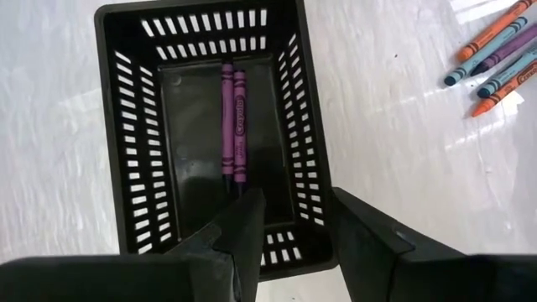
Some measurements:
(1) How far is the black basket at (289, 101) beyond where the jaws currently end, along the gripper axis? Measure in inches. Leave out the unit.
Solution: 4
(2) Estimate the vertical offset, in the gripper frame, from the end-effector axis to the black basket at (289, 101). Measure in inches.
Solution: up 1
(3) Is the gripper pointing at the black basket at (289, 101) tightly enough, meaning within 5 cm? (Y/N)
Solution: Y
